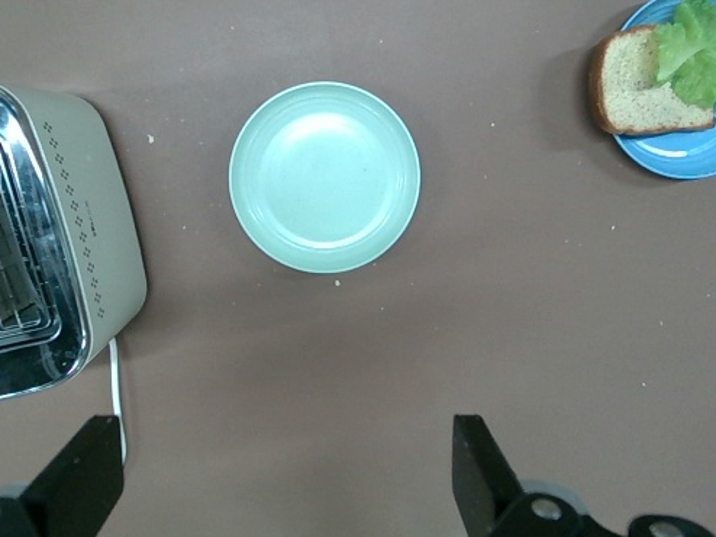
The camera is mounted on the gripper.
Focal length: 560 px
**Question:** From the tips of the fingers, how far forward along the approach axis is the toaster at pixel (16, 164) in cm?
**Answer:** 26.1 cm.

**Question:** Where is the toaster left-right relative to the gripper fingers, and how far in cm?
**Answer:** Left: 22.1 cm.

**Question:** Compute the up-down displacement of the toaster from the gripper's pointing axis in the gripper's frame. [cm]
**Answer:** Up: 7.6 cm.

